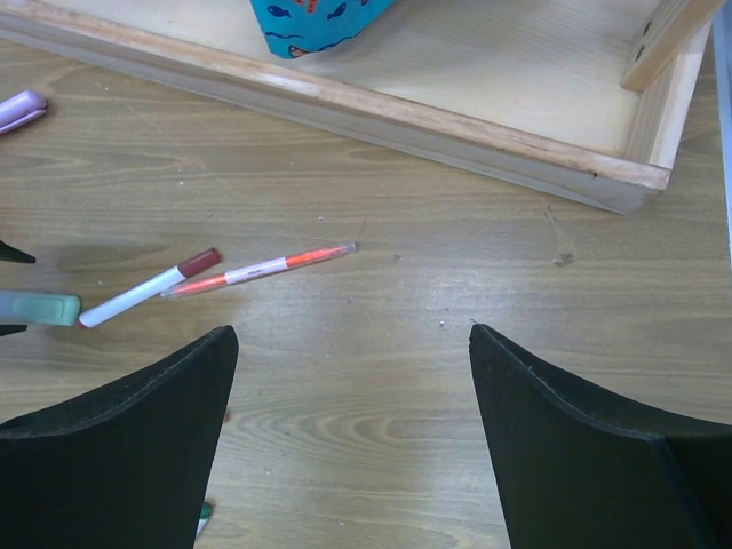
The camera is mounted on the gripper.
I need to know which of the red-capped marker at (195, 265) and the purple highlighter at (24, 108) is closer to the gripper fingertips.
The red-capped marker.
